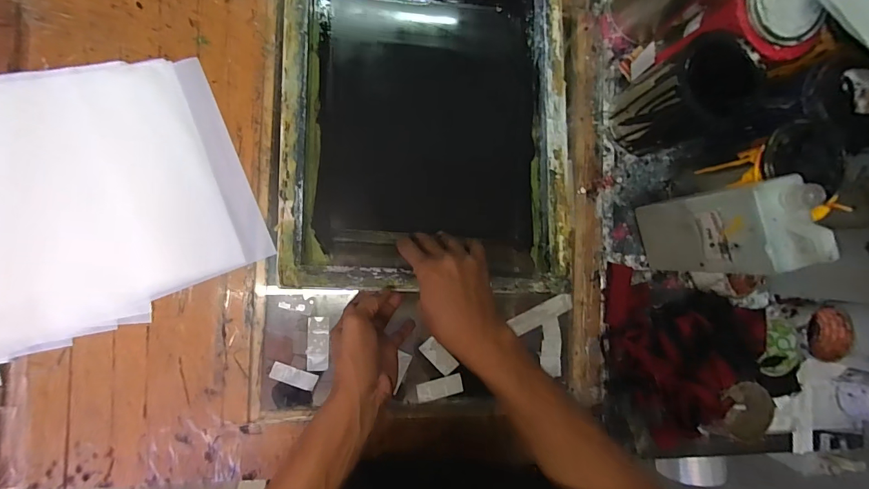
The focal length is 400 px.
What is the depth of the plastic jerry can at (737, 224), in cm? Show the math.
Endpoints: (640, 237), (826, 198)
Physical size ≈ 22.6 cm
Size in pixels = sqrt((826 - 640)^2 + (237 - 198)^2) = 190 px
Distance from the camera = focal length * physical size / size in pixels = 400 * 22.6 / 190 = 47.6 cm
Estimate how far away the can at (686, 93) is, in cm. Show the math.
Endpoints: (621, 147), (753, 58)
Physical size ≈ 20.5 cm
Size in pixels = sqrt((753 - 621)^2 + (147 - 58)^2) = 159 px
Distance from the camera = focal length * physical size / size in pixels = 400 * 20.5 / 159 = 51.6 cm
